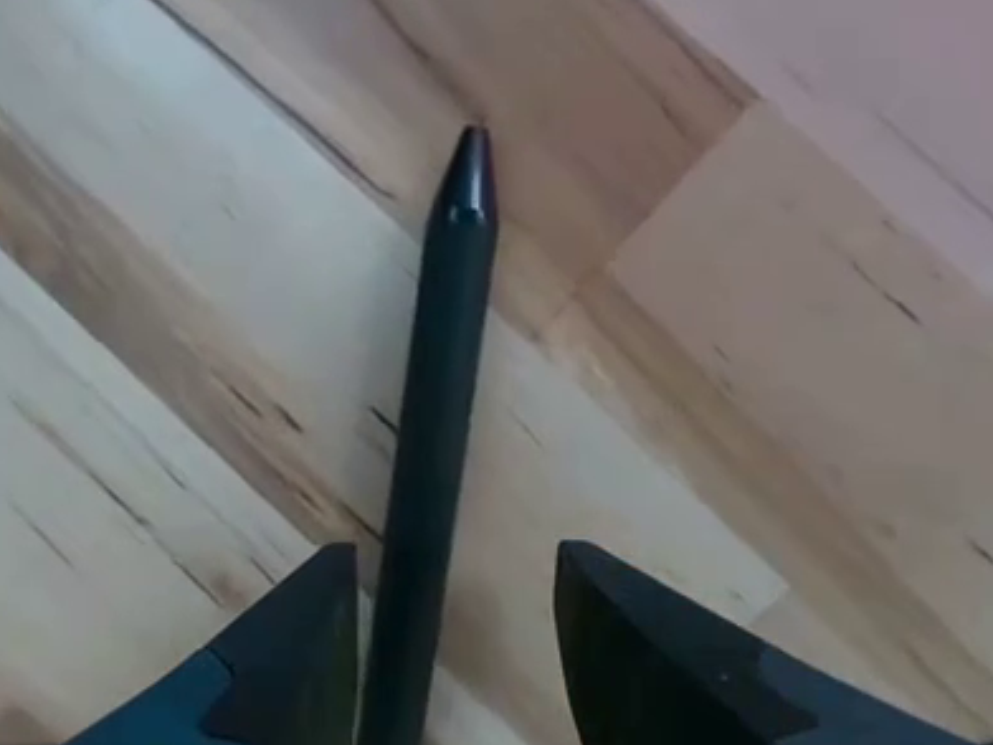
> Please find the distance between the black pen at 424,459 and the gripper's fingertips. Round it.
Approximately 2 centimetres.
